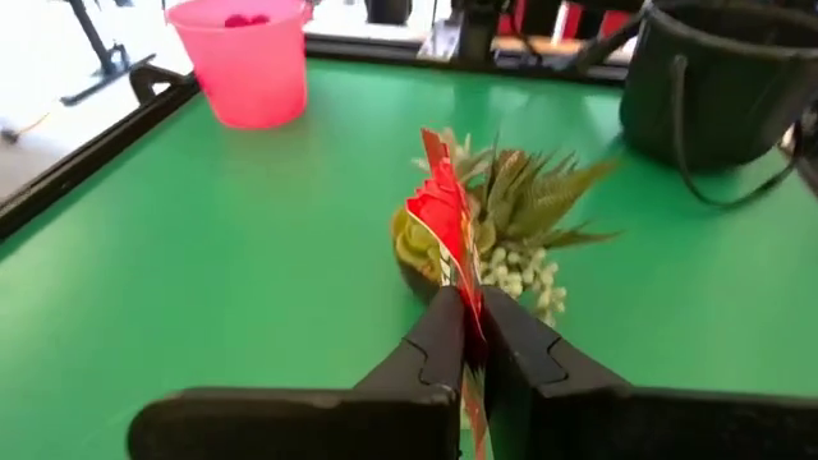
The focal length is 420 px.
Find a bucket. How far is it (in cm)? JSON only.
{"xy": [248, 59], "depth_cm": 42.6}
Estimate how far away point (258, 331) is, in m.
0.287
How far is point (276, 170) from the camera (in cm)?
42.4
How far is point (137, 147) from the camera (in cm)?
45.4
